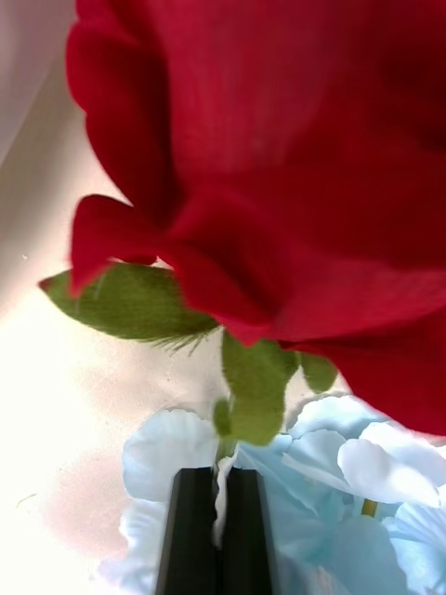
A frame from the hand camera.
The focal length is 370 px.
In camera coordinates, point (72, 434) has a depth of 4.7 in.
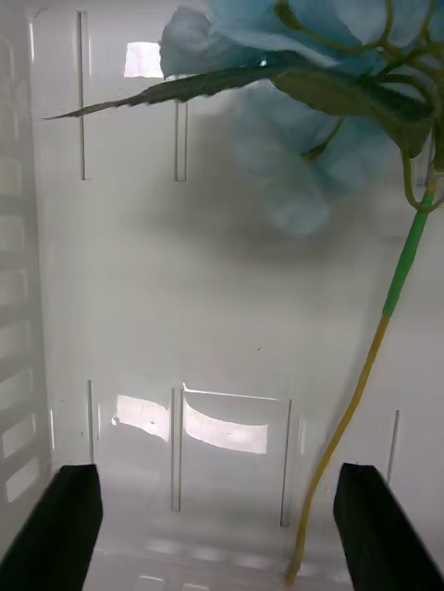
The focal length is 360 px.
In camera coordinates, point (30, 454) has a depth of 7.6 in.
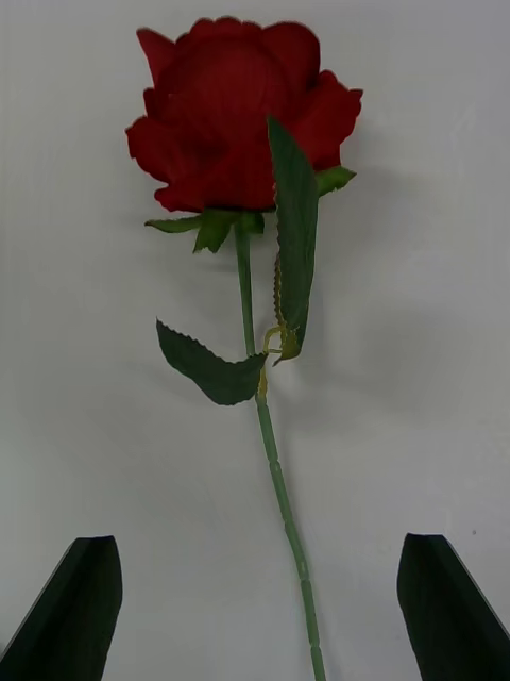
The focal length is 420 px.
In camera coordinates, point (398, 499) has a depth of 7.6 in.
